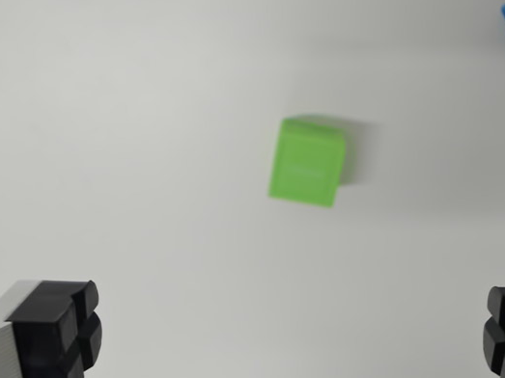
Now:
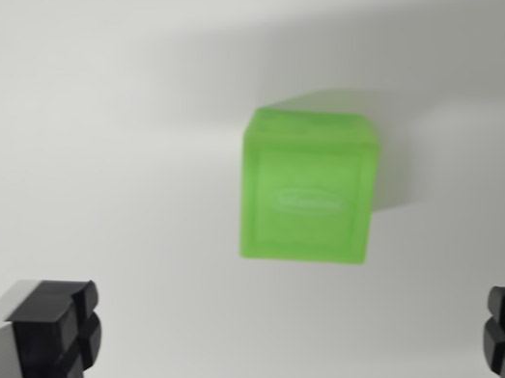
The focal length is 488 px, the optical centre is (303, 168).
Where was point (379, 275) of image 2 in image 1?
[340, 223]
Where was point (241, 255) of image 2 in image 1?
[267, 194]
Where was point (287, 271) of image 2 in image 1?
[287, 214]
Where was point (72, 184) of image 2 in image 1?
[171, 148]
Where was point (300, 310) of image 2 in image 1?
[291, 239]
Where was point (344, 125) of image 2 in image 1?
[329, 133]
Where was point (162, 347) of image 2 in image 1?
[206, 252]
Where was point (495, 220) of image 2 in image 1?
[410, 197]
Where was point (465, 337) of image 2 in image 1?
[387, 267]
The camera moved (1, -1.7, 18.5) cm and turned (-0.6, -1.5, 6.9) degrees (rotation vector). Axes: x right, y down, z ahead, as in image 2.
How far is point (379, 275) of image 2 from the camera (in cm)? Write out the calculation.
In image 1: (340, 223)
Lens distortion: small
With the camera's turn undone = (340, 223) rotated by (0.6, 1.5, -6.9) degrees = (359, 212)
Shift in y = 212 - 275 = -63 px
Pixels from centre = 212 - 168 = 44 px
Depth = (focal length · move down - pixels from centre · move ahead) / shift = (488 · (-1.7) - 44 · 18.5) / (-63) = (-829.6 - 814) / (-63) = -1643.6 / (-63) = 26.1 cm
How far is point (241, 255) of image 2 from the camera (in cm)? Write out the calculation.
In image 1: (267, 194)
Lens distortion: small
With the camera's turn undone = (267, 194) rotated by (0.6, 1.5, -6.9) degrees = (283, 192)
Shift in y = 192 - 255 = -63 px
Pixels from centre = 192 - 168 = 24 px
Depth = (focal length · move down - pixels from centre · move ahead) / shift = (488 · (-1.7) - 24 · 18.5) / (-63) = (-829.6 - 444) / (-63) = -1273.6 / (-63) = 20.2 cm
